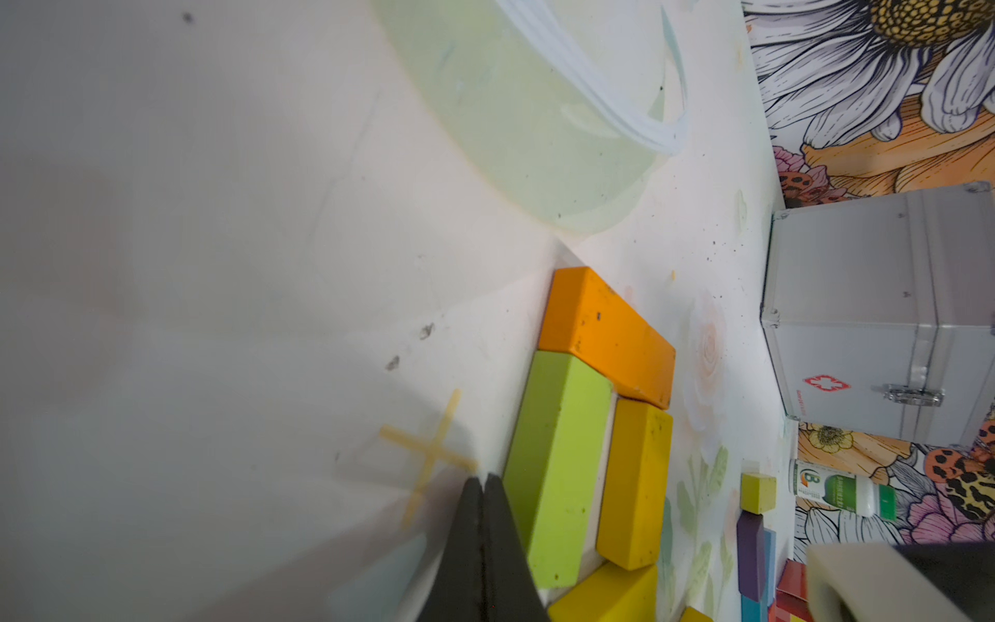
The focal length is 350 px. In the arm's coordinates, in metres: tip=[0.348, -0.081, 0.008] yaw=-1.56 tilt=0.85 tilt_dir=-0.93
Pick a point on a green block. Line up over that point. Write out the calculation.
Green block: at (555, 463)
Where the gripper would land: (476, 491)
Offset right in the picture ≈ 0.020 m
Offset up in the picture ≈ 0.006 m
Picture right, in the arm's axes = (cos(yaw), sin(yaw)) = (cos(-1.56), sin(-1.56)) = (0.011, -1.000)
Picture up, in the arm's axes = (-sin(yaw), cos(yaw)) = (1.000, 0.011)
Move = offset right × picture right + offset up × picture up = 0.020 × (0.011, -1.000) + 0.006 × (1.000, 0.011) = (0.006, -0.020) m
Goal = tip + move = (0.348, -0.081) + (0.006, -0.020) = (0.354, -0.101) m
Length of the move = √(0.006² + (-0.020)²) = 0.021 m
Already lined up (within 0.02 m)? 0.021 ≥ 0.02, so no
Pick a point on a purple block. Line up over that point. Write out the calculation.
Purple block: at (752, 554)
Where the gripper would land: (476, 491)
Offset right in the picture ≈ 0.305 m
Offset up in the picture ≈ -0.156 m
Picture right, in the arm's axes = (cos(yaw), sin(yaw)) = (cos(-1.56), sin(-1.56)) = (0.011, -1.000)
Picture up, in the arm's axes = (-sin(yaw), cos(yaw)) = (1.000, 0.011)
Move = offset right × picture right + offset up × picture up = 0.305 × (0.011, -1.000) + (-0.156) × (1.000, 0.011) = (-0.153, -0.307) m
Goal = tip + move = (0.348, -0.081) + (-0.153, -0.307) = (0.195, -0.388) m
Length of the move = √((-0.153)² + (-0.307)²) = 0.343 m
Already lined up (within 0.02 m)? 0.343 ≥ 0.02, so no
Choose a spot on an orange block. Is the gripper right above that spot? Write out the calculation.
Orange block: at (605, 334)
Where the gripper would land: (476, 491)
Offset right in the picture ≈ 0.049 m
Offset up in the picture ≈ 0.039 m
Picture right, in the arm's axes = (cos(yaw), sin(yaw)) = (cos(-1.56), sin(-1.56)) = (0.011, -1.000)
Picture up, in the arm's axes = (-sin(yaw), cos(yaw)) = (1.000, 0.011)
Move = offset right × picture right + offset up × picture up = 0.049 × (0.011, -1.000) + 0.039 × (1.000, 0.011) = (0.040, -0.049) m
Goal = tip + move = (0.348, -0.081) + (0.040, -0.049) = (0.388, -0.130) m
Length of the move = √(0.040² + (-0.049)²) = 0.063 m
Lined up (within 0.02 m)? 0.063 ≥ 0.02, so no
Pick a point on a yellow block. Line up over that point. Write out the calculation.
Yellow block: at (635, 484)
Where the gripper would land: (476, 491)
Offset right in the picture ≈ 0.075 m
Offset up in the picture ≈ -0.019 m (measured in the arm's xy plane; from this camera angle, the point appears above the landing spot)
Picture right, in the arm's axes = (cos(yaw), sin(yaw)) = (cos(-1.56), sin(-1.56)) = (0.011, -1.000)
Picture up, in the arm's axes = (-sin(yaw), cos(yaw)) = (1.000, 0.011)
Move = offset right × picture right + offset up × picture up = 0.075 × (0.011, -1.000) + (-0.019) × (1.000, 0.011) = (-0.018, -0.075) m
Goal = tip + move = (0.348, -0.081) + (-0.018, -0.075) = (0.330, -0.156) m
Length of the move = √((-0.018)² + (-0.075)²) = 0.077 m
Already lined up (within 0.02 m)? 0.077 ≥ 0.02, so no
